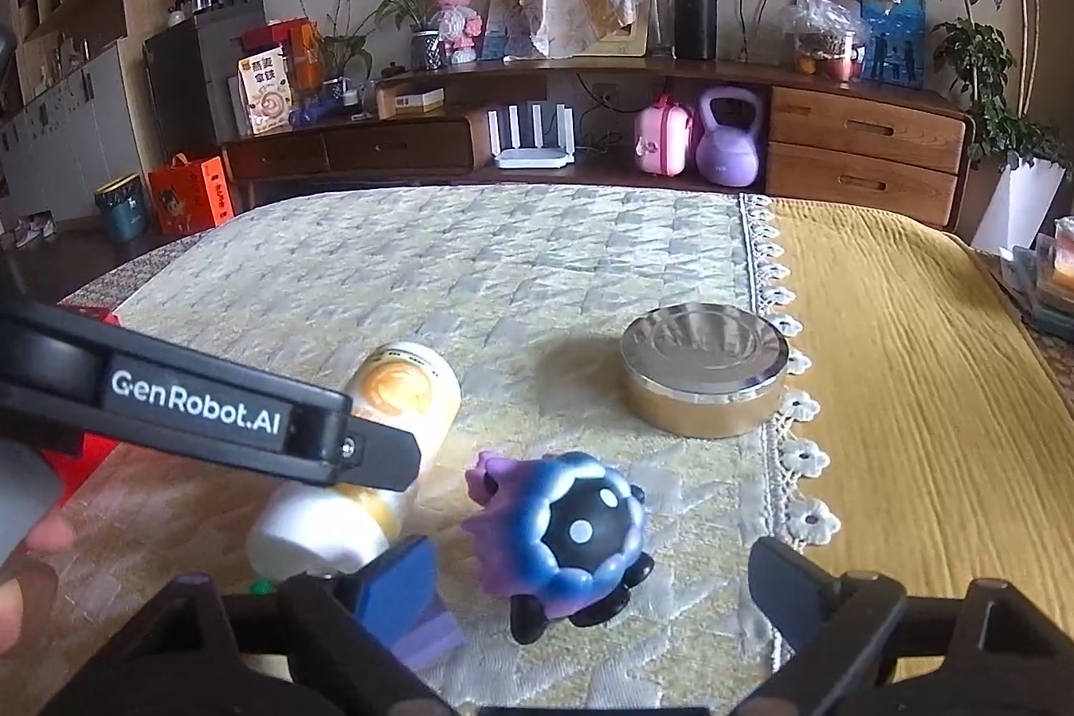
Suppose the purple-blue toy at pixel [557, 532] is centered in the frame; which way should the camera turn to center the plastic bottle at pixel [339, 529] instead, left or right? Left.
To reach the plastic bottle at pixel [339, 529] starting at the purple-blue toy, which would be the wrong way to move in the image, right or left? Right.
